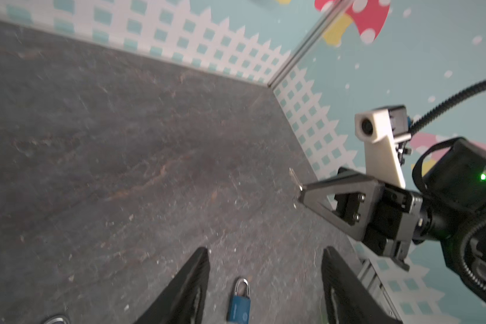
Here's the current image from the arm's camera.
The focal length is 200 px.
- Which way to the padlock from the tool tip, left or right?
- left
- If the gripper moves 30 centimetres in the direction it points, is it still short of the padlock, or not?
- nope
